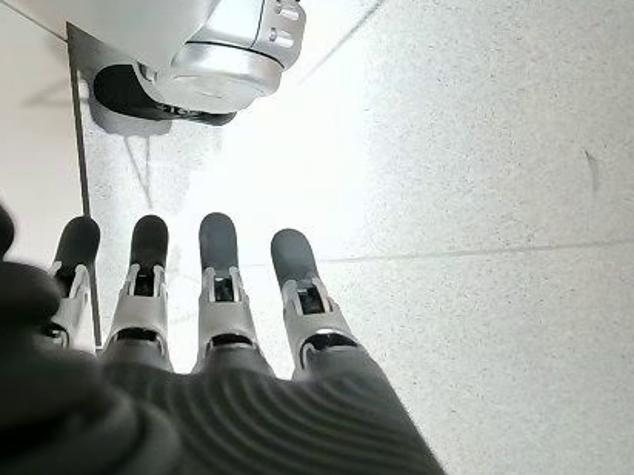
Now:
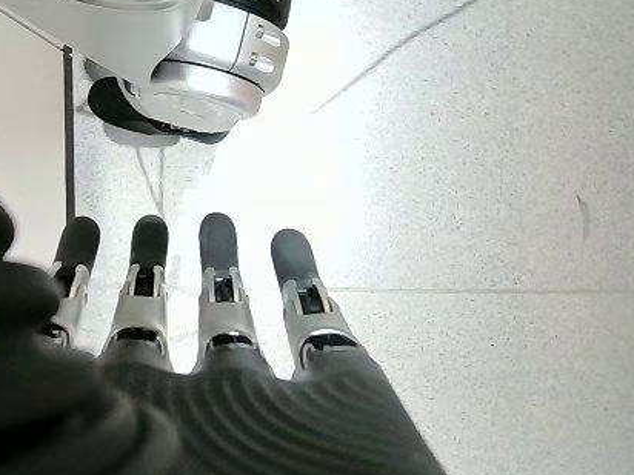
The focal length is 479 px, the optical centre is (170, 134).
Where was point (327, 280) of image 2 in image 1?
[343, 251]
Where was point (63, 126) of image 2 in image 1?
[73, 120]
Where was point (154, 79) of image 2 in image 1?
[175, 61]
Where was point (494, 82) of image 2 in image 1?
[499, 43]
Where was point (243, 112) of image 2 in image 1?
[263, 89]
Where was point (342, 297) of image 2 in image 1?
[359, 268]
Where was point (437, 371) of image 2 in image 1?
[457, 331]
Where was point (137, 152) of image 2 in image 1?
[147, 140]
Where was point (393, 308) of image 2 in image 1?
[410, 273]
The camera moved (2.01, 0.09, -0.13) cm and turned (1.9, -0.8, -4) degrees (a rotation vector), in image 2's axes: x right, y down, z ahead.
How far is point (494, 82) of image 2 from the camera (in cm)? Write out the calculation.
In image 1: (499, 43)
Lens distortion: too large to triangulate
Depth ~ 58.8 cm
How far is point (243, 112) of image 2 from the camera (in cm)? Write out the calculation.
In image 1: (263, 89)
Lens distortion: small
Without the rotation = (263, 89) rotated by (-1.9, 0.8, 4) degrees = (272, 112)
Parallax in x = 272 - 243 = 29 px
Pixels from centre = 272 - 170 = 102 px
Depth = (focal length * move right - pixels from centre * move ahead) / parallax = (479 * 2.01 - 102 * (-0.13)) / 29 = (962.79 - (-13.26)) / 29 = 976.05 / 29 = 33.7 cm
